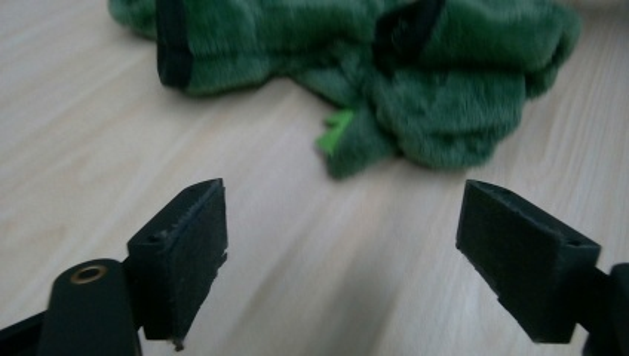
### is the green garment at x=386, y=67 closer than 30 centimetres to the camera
yes

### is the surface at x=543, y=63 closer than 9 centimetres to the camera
no

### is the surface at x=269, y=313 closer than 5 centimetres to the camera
no

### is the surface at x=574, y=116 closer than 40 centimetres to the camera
yes

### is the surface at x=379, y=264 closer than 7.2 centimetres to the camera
no

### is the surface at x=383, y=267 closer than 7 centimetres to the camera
no

